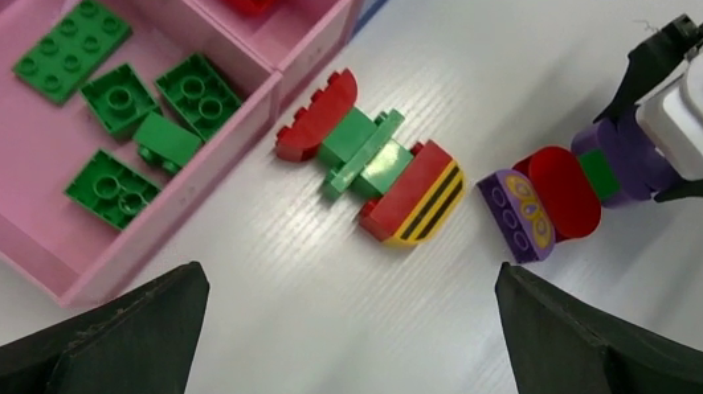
[request] The small green brick at column 90, row 33 lands on which side, left or right, if the image is flipped top-to-bottom?
[reply] left
[request] Is the left half of the image free of the small green brick at column 90, row 33?
[reply] no
